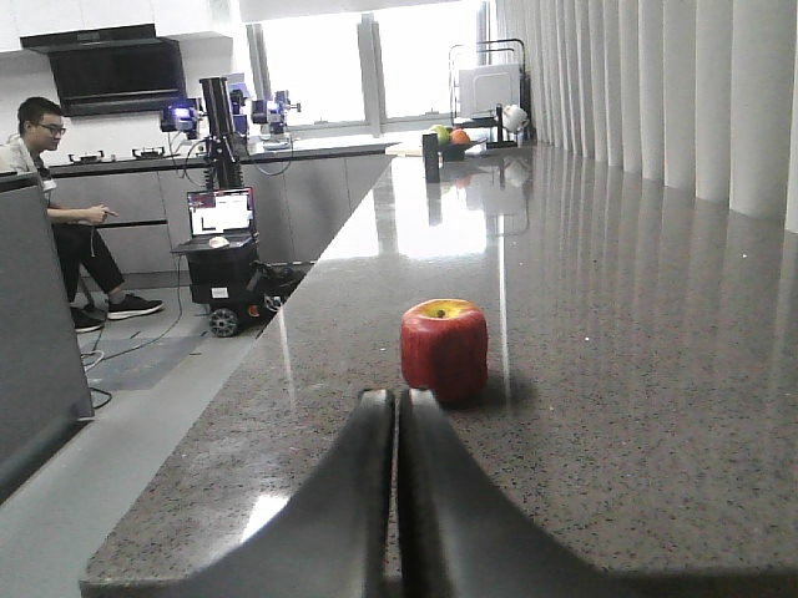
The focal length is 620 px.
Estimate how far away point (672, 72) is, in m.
1.194
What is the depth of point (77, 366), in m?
2.329
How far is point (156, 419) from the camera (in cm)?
234.6
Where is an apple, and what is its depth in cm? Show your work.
Position in the image: (445, 348)
Edges: (444, 299), (444, 403)
Size in the image = 403 − 299 = 104 px
Actual size ≈ 7.4 cm
Distance from the camera = focal length × actual size ÷ size in the image = 620 × 7.4 ÷ 104 = 44.1 cm
